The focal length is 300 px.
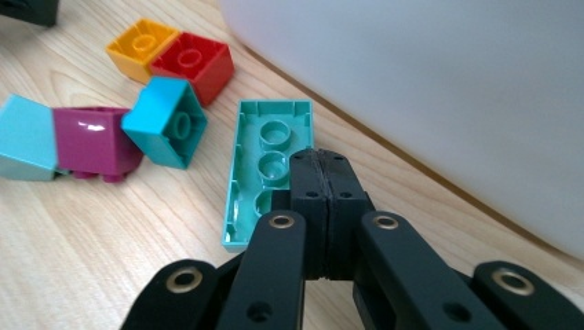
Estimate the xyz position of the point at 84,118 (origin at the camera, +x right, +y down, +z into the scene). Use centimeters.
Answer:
(-9.3, -2.1, 13.4)

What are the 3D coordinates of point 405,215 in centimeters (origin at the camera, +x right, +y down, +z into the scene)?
(5.0, 2.2, 13.1)

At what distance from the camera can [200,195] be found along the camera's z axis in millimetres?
143

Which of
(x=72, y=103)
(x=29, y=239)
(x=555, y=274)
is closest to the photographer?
(x=555, y=274)

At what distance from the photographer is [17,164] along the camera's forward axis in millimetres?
139

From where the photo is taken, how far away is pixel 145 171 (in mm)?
152

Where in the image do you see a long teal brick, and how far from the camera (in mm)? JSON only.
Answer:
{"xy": [266, 165], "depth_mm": 131}

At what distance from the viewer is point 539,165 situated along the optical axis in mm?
90

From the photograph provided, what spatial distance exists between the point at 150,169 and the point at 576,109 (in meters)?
0.16

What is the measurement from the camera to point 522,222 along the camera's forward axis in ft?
0.37

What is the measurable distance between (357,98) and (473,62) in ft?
0.18

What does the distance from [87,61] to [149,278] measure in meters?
0.16

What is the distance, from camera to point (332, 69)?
131mm

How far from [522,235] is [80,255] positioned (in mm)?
191

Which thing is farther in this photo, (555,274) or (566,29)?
(555,274)

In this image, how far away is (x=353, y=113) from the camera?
142 mm

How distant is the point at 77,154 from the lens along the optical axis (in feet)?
0.45

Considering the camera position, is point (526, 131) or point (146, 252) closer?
point (526, 131)
